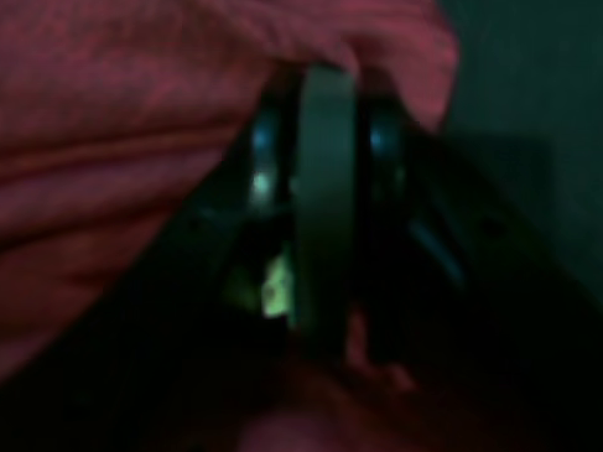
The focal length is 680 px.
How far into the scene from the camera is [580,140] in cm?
14.0

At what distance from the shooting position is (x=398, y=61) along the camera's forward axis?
130 millimetres

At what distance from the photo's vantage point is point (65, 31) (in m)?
0.118

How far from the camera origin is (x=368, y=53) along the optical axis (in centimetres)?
12.9

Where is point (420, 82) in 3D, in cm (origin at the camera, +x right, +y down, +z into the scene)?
(2.4, -2.9, 13.2)

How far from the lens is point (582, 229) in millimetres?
145

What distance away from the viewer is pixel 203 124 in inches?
4.88

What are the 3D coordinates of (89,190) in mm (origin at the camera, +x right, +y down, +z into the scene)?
(-39, -7, 128)

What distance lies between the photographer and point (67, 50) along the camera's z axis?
11.9 centimetres

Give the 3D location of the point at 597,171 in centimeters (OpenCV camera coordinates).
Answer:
(6.4, -1.2, 14.1)

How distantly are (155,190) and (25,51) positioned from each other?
0.033 metres

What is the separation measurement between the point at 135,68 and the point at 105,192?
24mm

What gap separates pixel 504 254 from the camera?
7.3cm

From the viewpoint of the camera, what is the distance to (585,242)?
0.476ft
